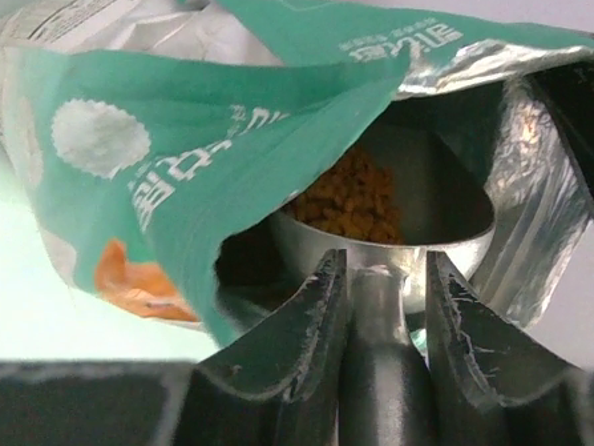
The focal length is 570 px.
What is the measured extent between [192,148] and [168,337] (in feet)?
1.057

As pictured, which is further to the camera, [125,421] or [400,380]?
[400,380]

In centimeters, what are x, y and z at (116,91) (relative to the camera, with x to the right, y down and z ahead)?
(-7.0, -5.3, 24.0)

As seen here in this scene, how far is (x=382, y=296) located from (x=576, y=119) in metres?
0.117

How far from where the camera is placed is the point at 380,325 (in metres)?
0.116

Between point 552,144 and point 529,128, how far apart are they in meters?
0.011

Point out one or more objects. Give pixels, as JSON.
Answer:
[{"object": "metal scoop", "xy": [440, 191]}]

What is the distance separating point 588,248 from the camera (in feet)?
2.281

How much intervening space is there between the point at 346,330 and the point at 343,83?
0.090m

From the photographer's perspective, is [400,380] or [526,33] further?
[526,33]

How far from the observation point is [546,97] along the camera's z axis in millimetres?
194

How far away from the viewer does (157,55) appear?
0.228 metres

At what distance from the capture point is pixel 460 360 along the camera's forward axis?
0.081m

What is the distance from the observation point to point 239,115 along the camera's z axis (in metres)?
0.206

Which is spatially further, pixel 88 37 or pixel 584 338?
pixel 584 338

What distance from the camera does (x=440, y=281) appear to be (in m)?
0.118

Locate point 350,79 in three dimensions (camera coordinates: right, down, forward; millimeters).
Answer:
(17, -45, 178)

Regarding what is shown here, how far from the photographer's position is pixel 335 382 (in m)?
0.103
